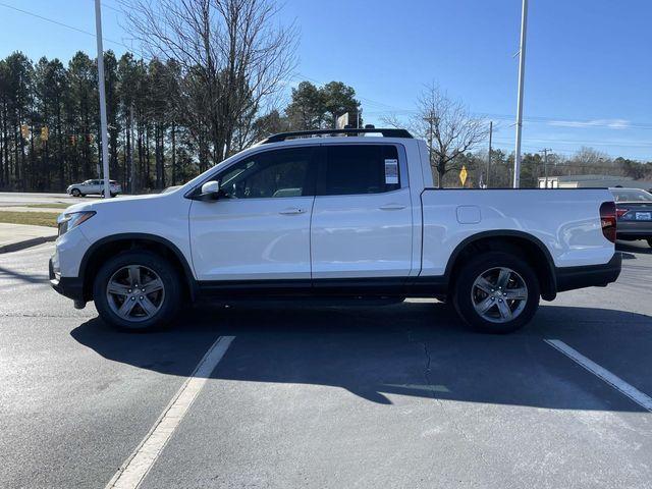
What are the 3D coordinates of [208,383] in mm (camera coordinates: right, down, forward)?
(-954, 1128, 4324)

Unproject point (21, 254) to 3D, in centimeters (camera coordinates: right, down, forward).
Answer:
(-703, 22, 1232)

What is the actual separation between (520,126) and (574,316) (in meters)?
17.8

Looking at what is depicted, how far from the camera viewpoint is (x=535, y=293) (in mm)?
5660

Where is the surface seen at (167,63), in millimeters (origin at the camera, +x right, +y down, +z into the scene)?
(-4016, -4584, 13516)

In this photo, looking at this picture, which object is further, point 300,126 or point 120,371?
point 300,126

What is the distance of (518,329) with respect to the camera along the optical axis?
18.9 ft

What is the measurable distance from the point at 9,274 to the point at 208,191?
6.05 meters

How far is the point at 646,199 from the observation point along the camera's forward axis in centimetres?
1440

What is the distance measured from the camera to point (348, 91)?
57.2m

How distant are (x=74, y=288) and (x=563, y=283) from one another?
5.16m

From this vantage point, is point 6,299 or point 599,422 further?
point 6,299

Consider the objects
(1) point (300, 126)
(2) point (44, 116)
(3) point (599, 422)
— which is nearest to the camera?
(3) point (599, 422)

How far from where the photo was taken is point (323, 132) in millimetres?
6062

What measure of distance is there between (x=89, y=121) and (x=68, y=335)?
2869 inches

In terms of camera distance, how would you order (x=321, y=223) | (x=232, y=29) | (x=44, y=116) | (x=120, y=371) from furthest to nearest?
1. (x=44, y=116)
2. (x=232, y=29)
3. (x=321, y=223)
4. (x=120, y=371)

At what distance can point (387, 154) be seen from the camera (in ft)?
18.6

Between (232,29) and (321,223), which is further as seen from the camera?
(232,29)

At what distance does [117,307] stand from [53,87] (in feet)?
238

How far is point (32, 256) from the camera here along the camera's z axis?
11953 millimetres

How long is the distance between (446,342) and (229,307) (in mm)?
2930

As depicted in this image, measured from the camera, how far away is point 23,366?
15.4 ft

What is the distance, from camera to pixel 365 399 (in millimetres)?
4012
